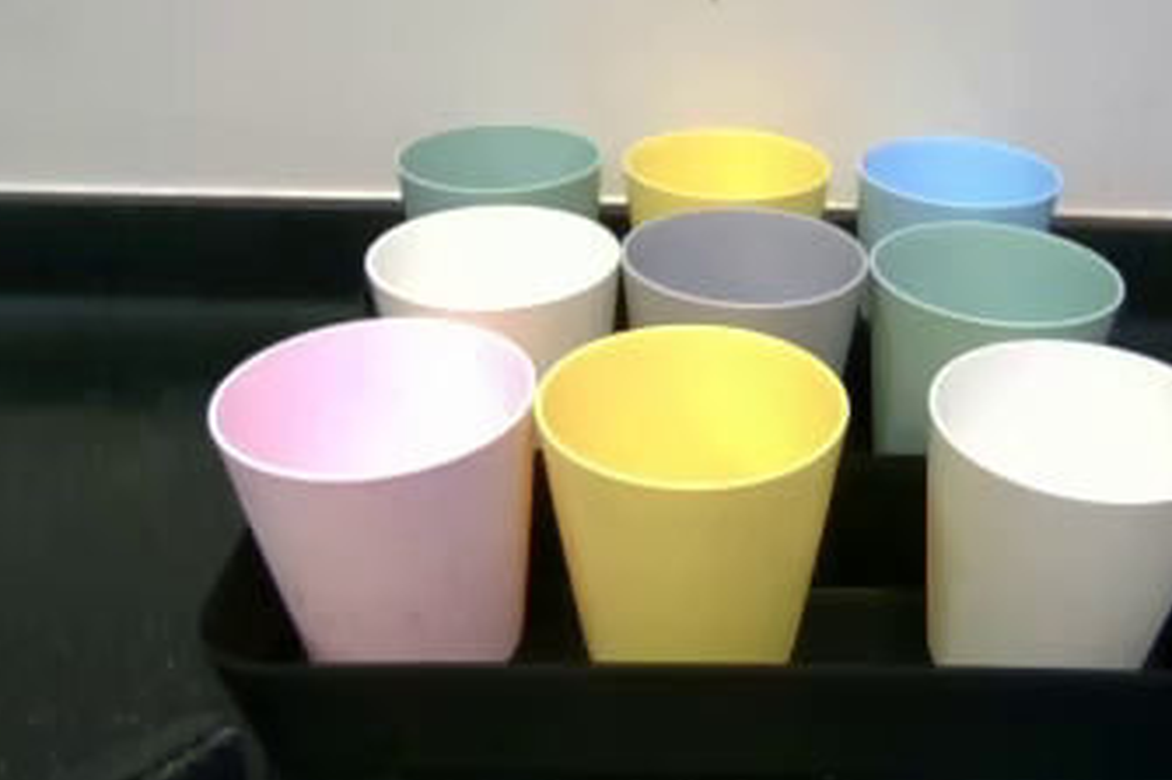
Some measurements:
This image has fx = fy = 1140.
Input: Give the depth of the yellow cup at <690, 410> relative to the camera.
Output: 30.2 cm.
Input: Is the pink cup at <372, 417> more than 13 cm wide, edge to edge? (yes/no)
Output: No.
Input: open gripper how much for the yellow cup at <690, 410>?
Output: 6.1 cm.
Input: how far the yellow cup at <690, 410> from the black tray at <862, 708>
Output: 9.0 cm.
